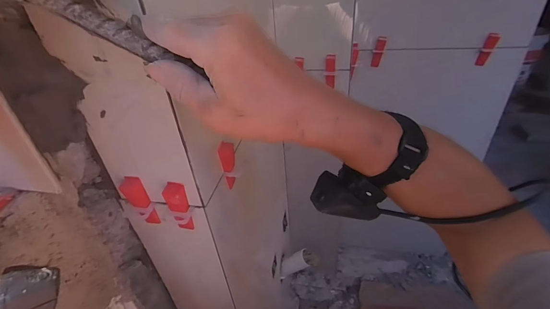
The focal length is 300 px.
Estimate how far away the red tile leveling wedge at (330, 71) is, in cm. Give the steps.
Edges: (331, 54), (330, 86)
Physical span ≈ 7.3 cm
Span in the image = √((331 - 330)² + (86 - 54)²) = 32 px
Distance = focal length × physical span / span in the image = 300 × 7.3 / 32 = 68.4 cm
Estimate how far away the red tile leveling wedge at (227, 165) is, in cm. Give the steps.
Edges: (225, 141), (228, 187)
Physical span ≈ 6.3 cm
Span in the image = √((228 - 225)² + (187 - 141)²) = 46 px
Distance = focal length × physical span / span in the image = 300 × 6.3 / 46 = 41.1 cm
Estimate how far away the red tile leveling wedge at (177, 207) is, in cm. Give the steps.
Edges: (170, 182), (184, 228)
Physical span ≈ 5.7 cm
Span in the image = √((184 - 170)² + (228 - 182)²) = 48 px
Distance = focal length × physical span / span in the image = 300 × 5.7 / 48 = 35.6 cm
